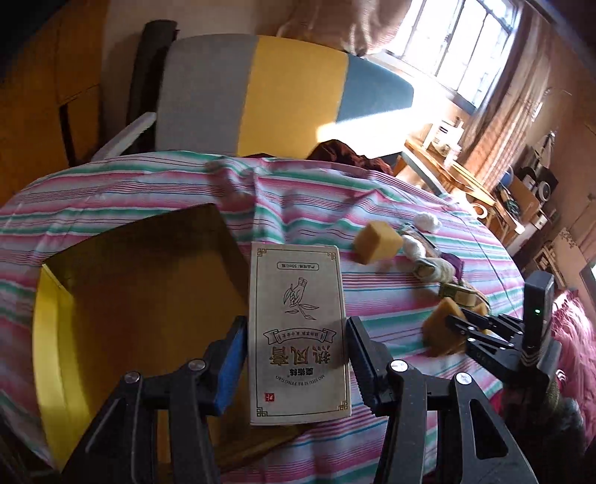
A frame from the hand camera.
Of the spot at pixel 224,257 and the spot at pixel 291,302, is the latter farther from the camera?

no

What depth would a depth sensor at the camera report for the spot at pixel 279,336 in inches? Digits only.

4.3

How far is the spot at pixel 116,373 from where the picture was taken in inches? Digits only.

6.5

